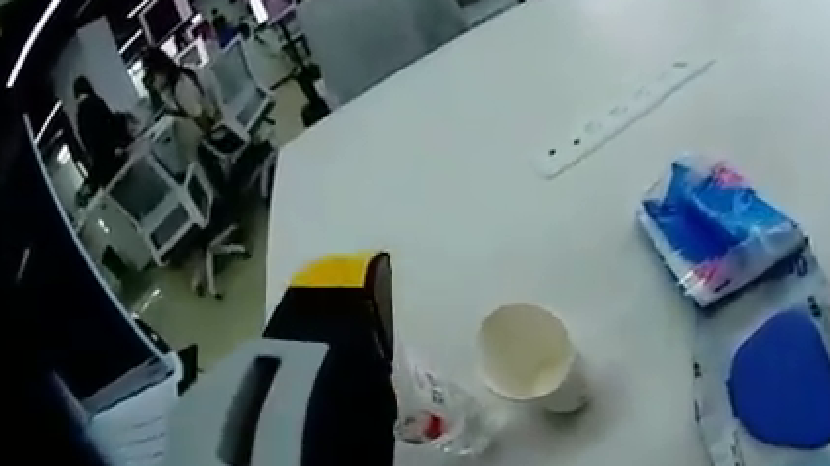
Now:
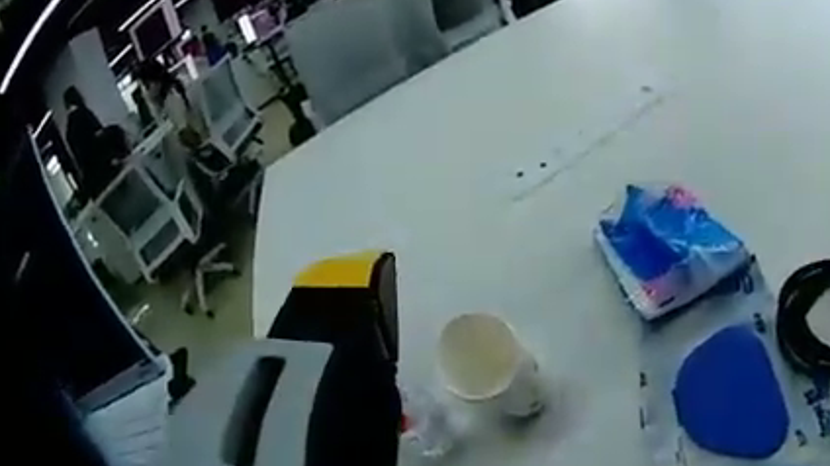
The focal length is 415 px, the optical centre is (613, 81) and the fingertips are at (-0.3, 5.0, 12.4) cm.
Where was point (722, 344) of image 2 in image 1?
[776, 330]
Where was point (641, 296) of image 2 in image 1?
[692, 280]
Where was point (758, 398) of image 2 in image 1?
[814, 386]
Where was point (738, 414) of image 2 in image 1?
[794, 403]
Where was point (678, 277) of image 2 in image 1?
[734, 260]
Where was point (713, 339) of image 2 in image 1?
[767, 325]
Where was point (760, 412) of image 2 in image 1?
[816, 400]
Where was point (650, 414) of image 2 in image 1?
[705, 406]
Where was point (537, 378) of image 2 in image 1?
[582, 370]
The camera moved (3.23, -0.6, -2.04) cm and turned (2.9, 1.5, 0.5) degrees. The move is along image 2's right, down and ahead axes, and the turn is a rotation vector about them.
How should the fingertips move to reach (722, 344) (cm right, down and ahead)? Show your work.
Same point in image 1: (776, 330)
Lens distortion: too large to triangulate
Depth: about 26.1 cm
Right of the camera: about 8.2 cm
Down from the camera: about 19.9 cm
From the fingertips = (right, down, depth) - fingertips = (8.2, 19.9, 26.1) - (-0.3, 5.0, 12.4) = (8.5, 14.9, 13.7) cm
Is that point where the fingertips would close? no
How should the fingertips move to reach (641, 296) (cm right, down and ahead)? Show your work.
Same point in image 1: (692, 280)
Lens distortion: too large to triangulate
Depth: about 30.4 cm
Right of the camera: about 2.2 cm
Down from the camera: about 17.4 cm
From the fingertips = (right, down, depth) - fingertips = (2.2, 17.4, 30.4) - (-0.3, 5.0, 12.4) = (2.5, 12.4, 18.0) cm
Is that point where the fingertips would close? no
